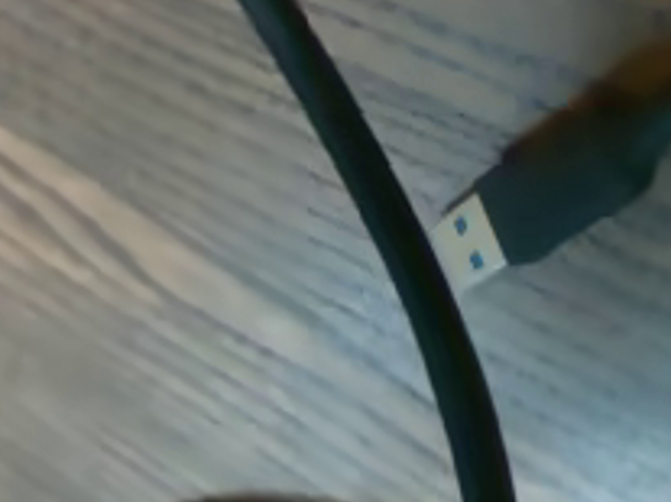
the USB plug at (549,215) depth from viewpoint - 6.1 inches
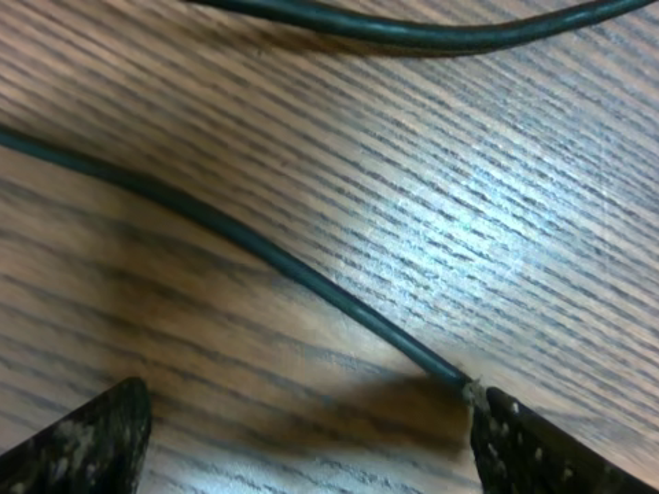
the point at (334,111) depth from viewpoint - 3.8 inches
